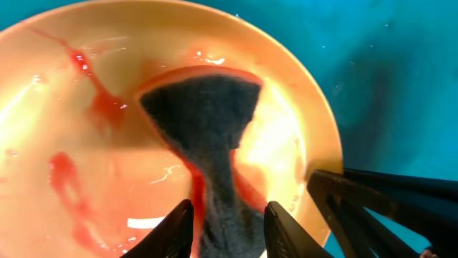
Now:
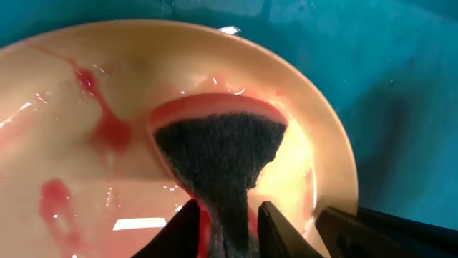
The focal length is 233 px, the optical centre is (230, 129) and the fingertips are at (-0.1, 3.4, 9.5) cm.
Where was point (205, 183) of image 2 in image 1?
[190, 143]
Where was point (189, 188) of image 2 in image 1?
[178, 149]
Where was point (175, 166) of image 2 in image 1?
[162, 128]
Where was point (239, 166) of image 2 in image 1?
[217, 123]
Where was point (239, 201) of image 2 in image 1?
[220, 155]
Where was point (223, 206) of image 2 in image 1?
[208, 161]
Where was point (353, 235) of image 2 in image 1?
[338, 190]
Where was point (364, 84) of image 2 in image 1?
[343, 50]
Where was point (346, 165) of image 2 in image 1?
[328, 127]
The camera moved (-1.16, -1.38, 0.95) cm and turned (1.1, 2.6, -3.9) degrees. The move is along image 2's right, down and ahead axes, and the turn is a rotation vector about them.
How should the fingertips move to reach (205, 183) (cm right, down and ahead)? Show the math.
Same point in image 1: (190, 143)
Lens distortion: small
Corrected for the turn = (190, 143) rotated by (-1.1, -2.6, 3.9) degrees = (178, 144)
Shift in y = 144 − 183 = -39 px
Pixels from centre = 144 − 129 = 15 px
Depth = (focal length × move down − pixels from centre × move ahead) ÷ shift = (233 × (-1.38) − 15 × 0.95) ÷ (-39) = (-321.54 − 14.25) ÷ (-39) = -335.79 ÷ (-39) = 8.6 cm
Right of the camera = (x − centre x) × depth ÷ focal length = (205 − 230) × 8.6 ÷ 233 = -0.9 cm
Down from the camera = (y − centre y) × depth ÷ focal length = (183 − 129) × 8.6 ÷ 233 = 2.0 cm
From the fingertips = (right, down, depth) − fingertips = (-0.9, 2.0, 8.6) − (-0.1, 3.4, 9.5) = (-0.8, -1.4, -0.9) cm
Between the fingers? maybe
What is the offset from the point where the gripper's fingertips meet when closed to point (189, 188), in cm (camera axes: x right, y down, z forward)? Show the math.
Same point in image 1: (178, 149)
Lens distortion: small
Corrected for the turn = (178, 149) rotated by (-1.1, -2.6, 3.9) degrees = (165, 150)
Shift in y = 150 − 188 = -38 px
Pixels from centre = 150 − 129 = 21 px
Depth = (focal length × move down − pixels from centre × move ahead) ÷ shift = (233 × (-1.38) − 21 × 0.95) ÷ (-38) = (-321.54 − 19.95) ÷ (-38) = -341.49 ÷ (-38) = 9.0 cm
Right of the camera = (x − centre x) × depth ÷ focal length = (189 − 230) × 9.0 ÷ 233 = -1.6 cm
Down from the camera = (y − centre y) × depth ÷ focal length = (188 − 129) × 9.0 ÷ 233 = 2.3 cm
From the fingertips = (right, down, depth) − fingertips = (-1.6, 2.3, 9.0) − (-0.1, 3.4, 9.5) = (-1.5, -1.1, -0.5) cm
Between the fingers? maybe
